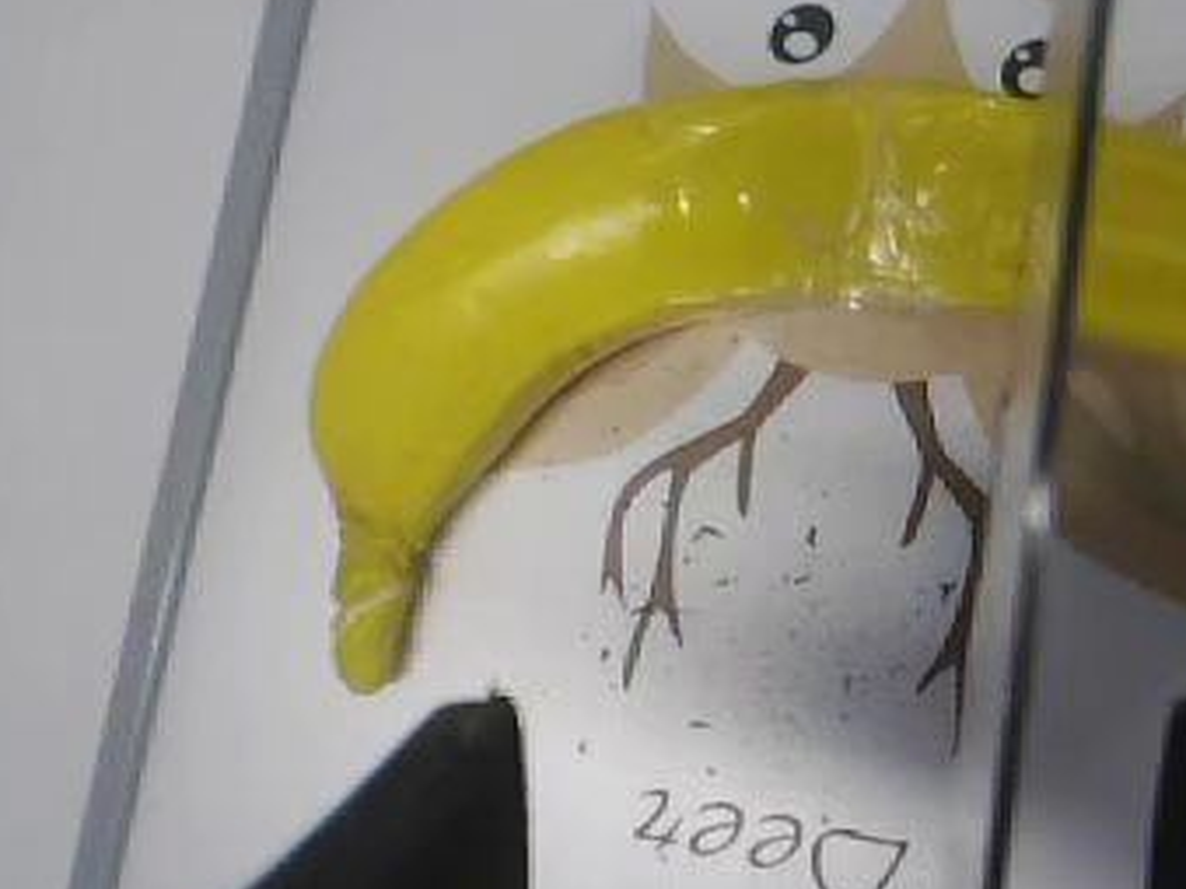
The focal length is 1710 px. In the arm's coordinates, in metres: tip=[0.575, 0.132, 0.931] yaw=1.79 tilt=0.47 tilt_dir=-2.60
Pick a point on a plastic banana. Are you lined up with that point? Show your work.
Plastic banana: pixel (788, 197)
Going straight down, the gripper lands at: (976, 669)
Gap right in the image ≈ -0.025 m
Gap up in the image ≈ 0.069 m
Image right, in the arm's axes = (cos(yaw), sin(yaw)) = (cos(1.79), sin(1.79)) = (-0.217, 0.976)
Image up, in the arm's axes = (-sin(yaw), cos(yaw)) = (-0.976, -0.217)
Move = gap right * image right + gap up * image up = -0.025 * (-0.217, 0.976) + 0.069 * (-0.976, -0.217) = (-0.062, -0.039) m
Goal = tip + move = (0.575, 0.132) + (-0.062, -0.039) = (0.513, 0.093) m
Distance to move = sqrt((-0.062)^2 + (-0.039)^2) = 0.073 m
Lined up (within 0.02 m)? 0.073 >= 0.02, so no
